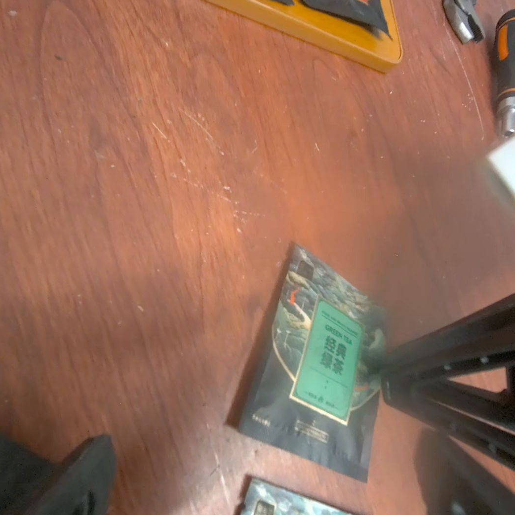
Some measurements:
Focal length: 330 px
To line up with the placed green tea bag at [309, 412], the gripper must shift right.
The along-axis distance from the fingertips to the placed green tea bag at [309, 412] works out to 1.9 inches.
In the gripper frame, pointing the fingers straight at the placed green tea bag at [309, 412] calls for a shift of 0.8 inches right and 1.8 inches down.
